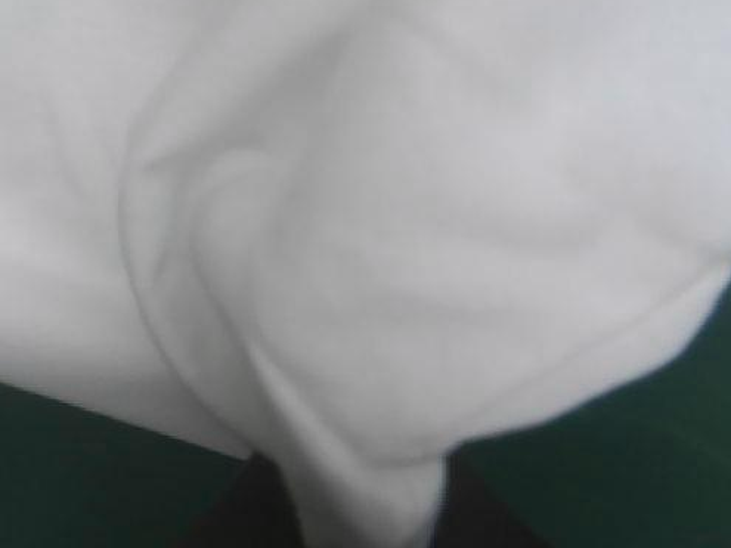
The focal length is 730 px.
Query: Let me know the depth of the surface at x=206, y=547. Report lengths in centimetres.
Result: 7.6 centimetres from the camera.
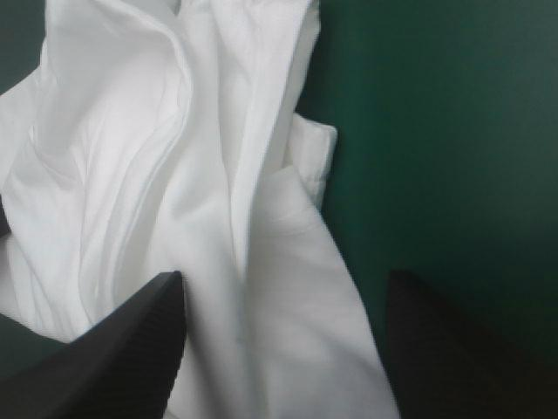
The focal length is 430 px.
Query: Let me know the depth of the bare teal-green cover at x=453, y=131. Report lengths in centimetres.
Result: 11.7 centimetres from the camera.
